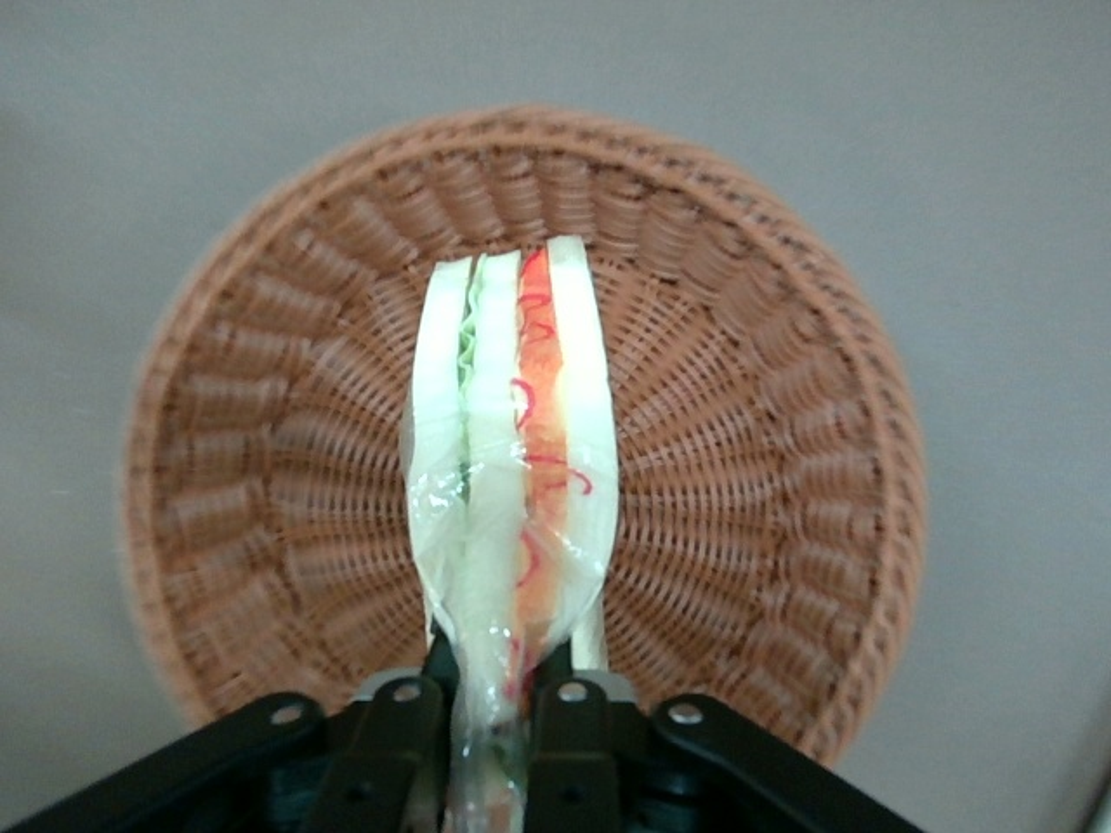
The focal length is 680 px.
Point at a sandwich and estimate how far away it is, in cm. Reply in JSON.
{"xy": [518, 486], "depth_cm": 14.4}
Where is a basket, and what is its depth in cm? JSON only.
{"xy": [729, 434], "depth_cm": 27.7}
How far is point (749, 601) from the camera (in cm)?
28.5
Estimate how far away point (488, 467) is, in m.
0.146
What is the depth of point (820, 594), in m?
0.263
